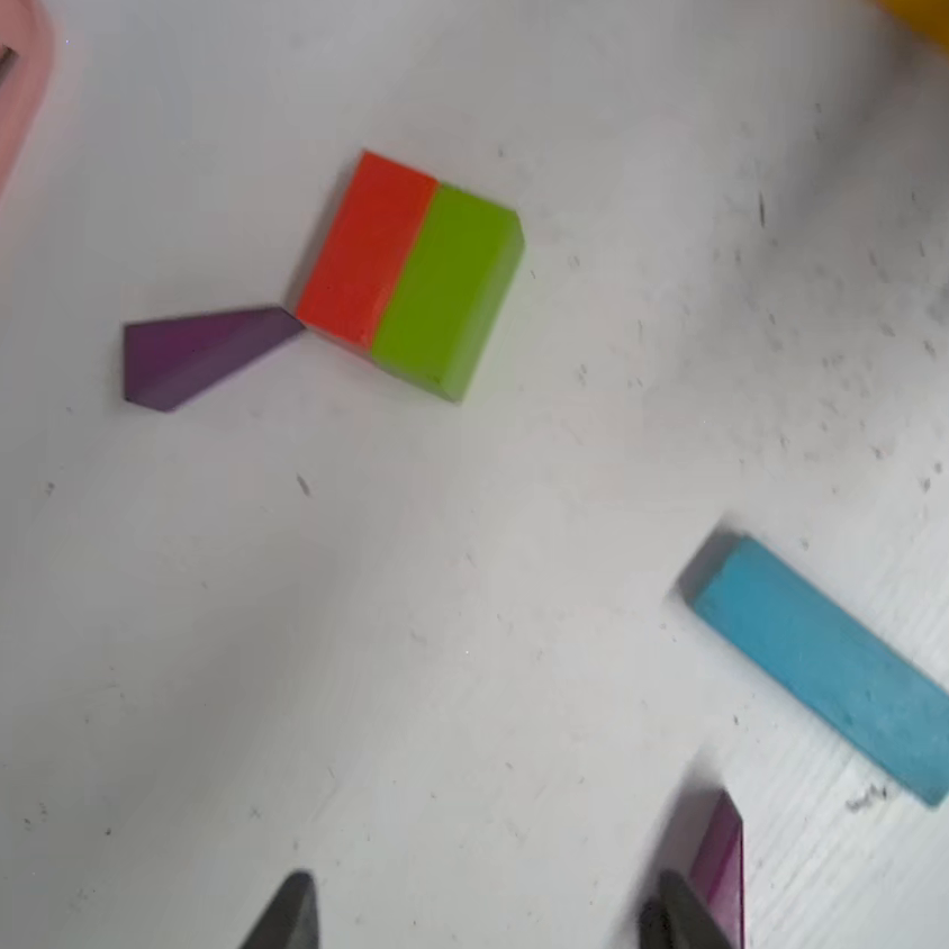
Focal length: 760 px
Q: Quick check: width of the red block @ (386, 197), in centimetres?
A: 2.8cm
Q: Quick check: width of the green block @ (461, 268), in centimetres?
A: 3.4cm
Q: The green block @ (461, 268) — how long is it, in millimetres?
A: 61mm
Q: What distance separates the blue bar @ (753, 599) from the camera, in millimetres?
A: 241mm
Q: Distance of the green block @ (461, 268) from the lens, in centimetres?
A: 25.1cm
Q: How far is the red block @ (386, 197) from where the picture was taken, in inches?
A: 10.1in
